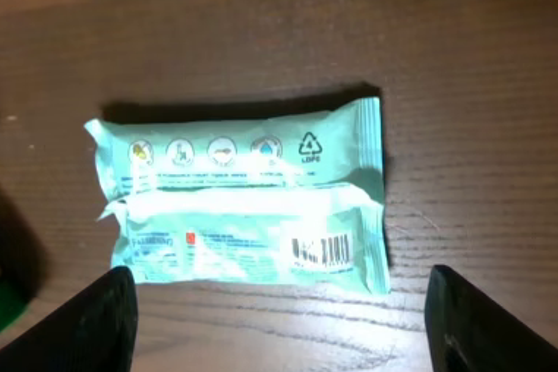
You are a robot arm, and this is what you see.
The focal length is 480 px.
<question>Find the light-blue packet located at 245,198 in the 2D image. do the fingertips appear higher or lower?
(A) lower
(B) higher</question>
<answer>A</answer>
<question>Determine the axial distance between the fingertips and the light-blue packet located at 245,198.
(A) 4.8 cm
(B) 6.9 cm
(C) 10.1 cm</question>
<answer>C</answer>
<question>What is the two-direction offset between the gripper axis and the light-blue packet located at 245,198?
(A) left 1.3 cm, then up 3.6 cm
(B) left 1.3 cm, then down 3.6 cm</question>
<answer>B</answer>
